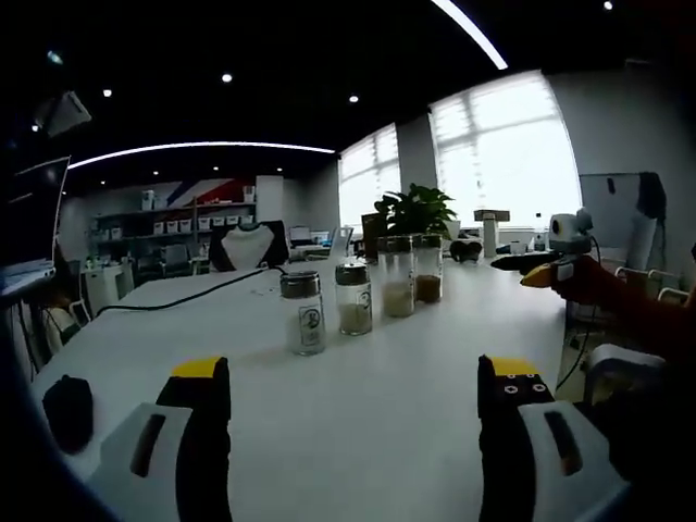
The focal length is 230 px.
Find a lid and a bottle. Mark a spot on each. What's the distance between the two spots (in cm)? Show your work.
Lid: pixel (351, 274), depth ~ 27.7 cm
Bottle: pixel (300, 288), depth ~ 22.8 cm
Offset in the image plane ~ 5.3 cm
Depth offset = 27.7 - 22.8 = 4.9 cm
Straight-line distance = sqrt(offset in the image plane**2 + depth offset**2) = sqrt(5.3**2 + 4.9**2) = 7.2 cm
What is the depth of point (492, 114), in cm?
183.2
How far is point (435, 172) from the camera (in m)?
2.579
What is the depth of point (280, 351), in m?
0.239
